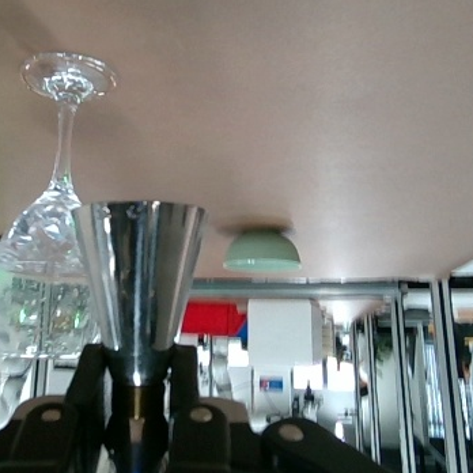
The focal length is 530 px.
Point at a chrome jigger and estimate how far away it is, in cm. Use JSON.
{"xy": [137, 245], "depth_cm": 13.8}
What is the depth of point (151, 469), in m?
0.135
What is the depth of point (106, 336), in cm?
14.3
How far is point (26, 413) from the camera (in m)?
0.121
